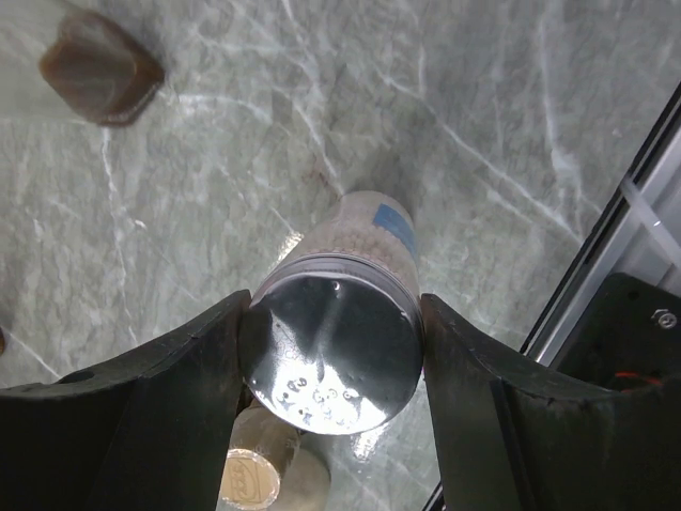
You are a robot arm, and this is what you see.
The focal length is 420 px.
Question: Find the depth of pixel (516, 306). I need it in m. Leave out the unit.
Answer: 0.275

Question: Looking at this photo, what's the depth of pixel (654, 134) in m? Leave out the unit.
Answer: 0.240

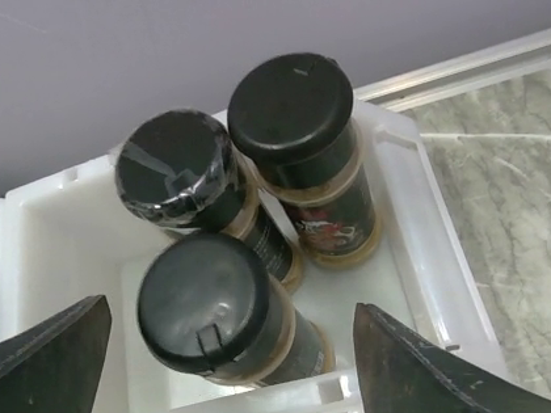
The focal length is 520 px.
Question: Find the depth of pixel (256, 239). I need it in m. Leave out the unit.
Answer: 0.191

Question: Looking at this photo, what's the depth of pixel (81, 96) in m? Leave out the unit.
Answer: 0.314

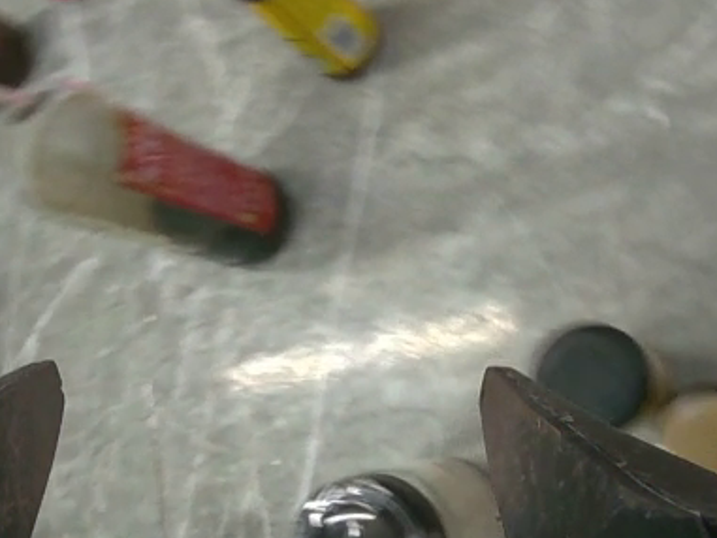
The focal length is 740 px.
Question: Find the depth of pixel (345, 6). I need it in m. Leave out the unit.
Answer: 0.404

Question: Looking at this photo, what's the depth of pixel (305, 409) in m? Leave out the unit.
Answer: 0.433

